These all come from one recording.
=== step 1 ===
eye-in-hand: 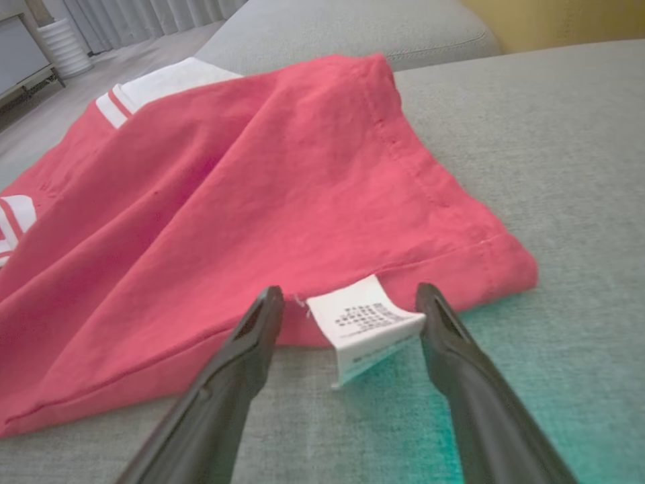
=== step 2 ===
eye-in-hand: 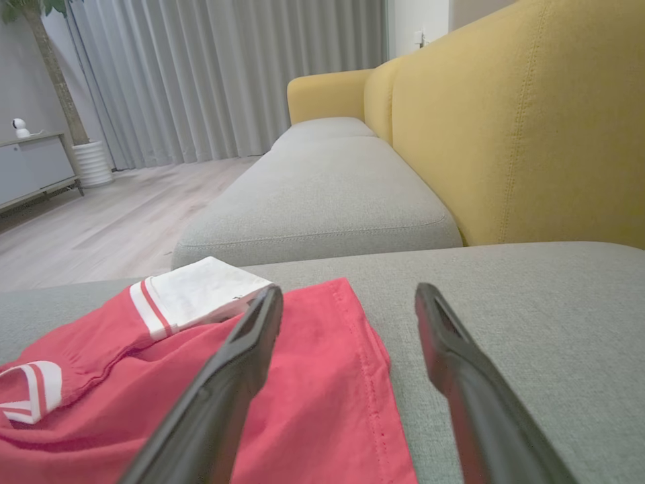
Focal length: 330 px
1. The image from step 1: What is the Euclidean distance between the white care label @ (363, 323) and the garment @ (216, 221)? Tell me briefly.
7.7 cm
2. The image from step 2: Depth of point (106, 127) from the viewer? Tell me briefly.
371.1 cm from the camera.
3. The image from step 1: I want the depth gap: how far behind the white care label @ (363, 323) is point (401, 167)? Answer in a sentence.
It's 5.4 cm deeper.
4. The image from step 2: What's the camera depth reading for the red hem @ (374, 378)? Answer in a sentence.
I'd estimate 19.0 cm.
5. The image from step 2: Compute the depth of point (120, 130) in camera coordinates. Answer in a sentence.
Point (120, 130) sits about 371.8 cm away.
